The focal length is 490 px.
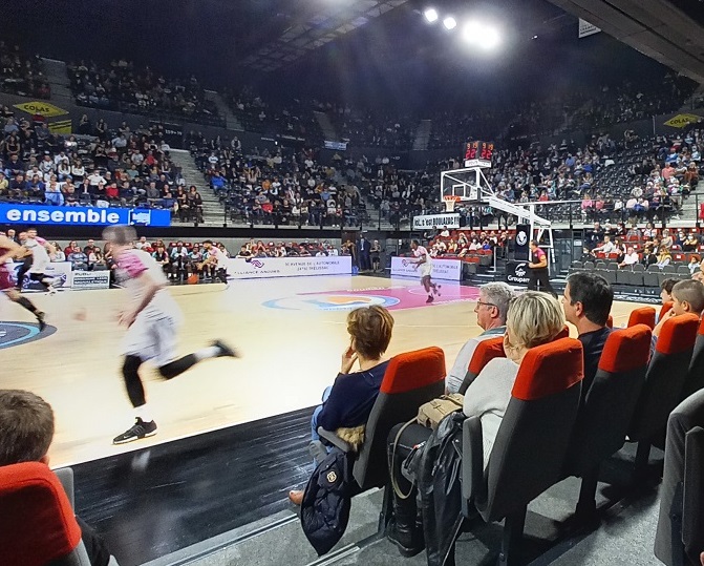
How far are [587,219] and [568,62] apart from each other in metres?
10.2

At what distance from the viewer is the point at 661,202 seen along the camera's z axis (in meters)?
15.0

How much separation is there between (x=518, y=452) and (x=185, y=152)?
2107 cm

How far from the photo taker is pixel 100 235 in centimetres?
1526

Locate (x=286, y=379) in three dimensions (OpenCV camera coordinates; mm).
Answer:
(-651, 966, 4934)

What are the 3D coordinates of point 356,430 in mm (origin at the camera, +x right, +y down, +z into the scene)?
(18, 619, 2078)

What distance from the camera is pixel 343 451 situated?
2051 millimetres

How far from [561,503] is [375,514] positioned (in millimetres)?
931

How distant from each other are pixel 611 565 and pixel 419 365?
105cm

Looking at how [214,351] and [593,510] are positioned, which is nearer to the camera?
[593,510]

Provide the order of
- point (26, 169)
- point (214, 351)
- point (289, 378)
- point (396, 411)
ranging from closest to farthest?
point (396, 411)
point (214, 351)
point (289, 378)
point (26, 169)

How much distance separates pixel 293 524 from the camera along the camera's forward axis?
90.0 inches

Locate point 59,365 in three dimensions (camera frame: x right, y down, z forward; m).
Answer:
(-3.19, 0.90, 5.38)

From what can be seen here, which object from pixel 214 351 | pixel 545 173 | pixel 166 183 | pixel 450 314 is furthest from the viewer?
pixel 545 173

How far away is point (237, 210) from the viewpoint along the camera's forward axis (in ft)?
61.5

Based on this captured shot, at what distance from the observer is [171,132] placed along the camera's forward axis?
2039cm

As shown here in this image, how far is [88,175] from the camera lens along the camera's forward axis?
611 inches

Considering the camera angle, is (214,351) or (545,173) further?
(545,173)

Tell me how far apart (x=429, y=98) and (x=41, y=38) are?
18.3 metres

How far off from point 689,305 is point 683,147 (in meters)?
17.2

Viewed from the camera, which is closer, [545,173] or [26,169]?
[26,169]

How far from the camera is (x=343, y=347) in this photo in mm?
6441

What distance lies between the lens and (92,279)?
1340 centimetres
